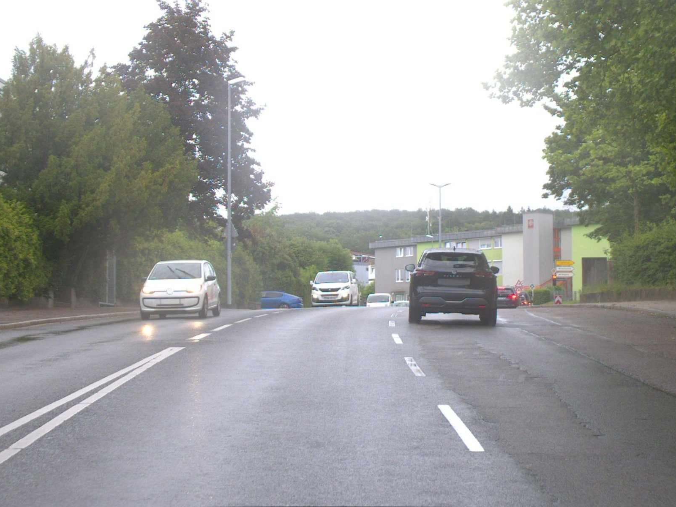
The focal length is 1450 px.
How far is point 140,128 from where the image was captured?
45.4 meters

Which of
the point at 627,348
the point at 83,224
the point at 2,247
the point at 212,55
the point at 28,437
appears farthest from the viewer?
the point at 212,55

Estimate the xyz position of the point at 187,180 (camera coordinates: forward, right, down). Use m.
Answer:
(48.53, -5.05, -2.43)

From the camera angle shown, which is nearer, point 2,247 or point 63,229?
point 2,247

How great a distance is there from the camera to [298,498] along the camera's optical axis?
27.0 feet

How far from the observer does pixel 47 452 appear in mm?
9928

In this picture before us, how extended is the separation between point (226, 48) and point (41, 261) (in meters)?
30.6

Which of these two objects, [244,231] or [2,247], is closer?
[2,247]

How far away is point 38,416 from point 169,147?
36.3 meters

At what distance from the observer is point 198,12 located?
233 feet

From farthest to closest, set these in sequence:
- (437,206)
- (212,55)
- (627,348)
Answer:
(212,55)
(437,206)
(627,348)

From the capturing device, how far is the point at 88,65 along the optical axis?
4455 centimetres

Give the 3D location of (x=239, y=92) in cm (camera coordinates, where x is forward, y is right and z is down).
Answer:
(7158, -486, -791)

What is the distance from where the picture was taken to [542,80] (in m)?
32.8

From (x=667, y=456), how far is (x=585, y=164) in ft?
140

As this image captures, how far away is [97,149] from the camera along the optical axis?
140ft

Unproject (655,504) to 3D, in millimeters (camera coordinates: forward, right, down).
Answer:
(8256, 1807, 1418)

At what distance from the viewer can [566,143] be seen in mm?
58802

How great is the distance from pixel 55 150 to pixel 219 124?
2381cm

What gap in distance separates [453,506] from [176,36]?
209 feet

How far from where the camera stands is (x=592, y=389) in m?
14.8

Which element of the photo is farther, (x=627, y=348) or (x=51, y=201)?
(x=51, y=201)

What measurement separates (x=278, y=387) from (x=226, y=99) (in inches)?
2443
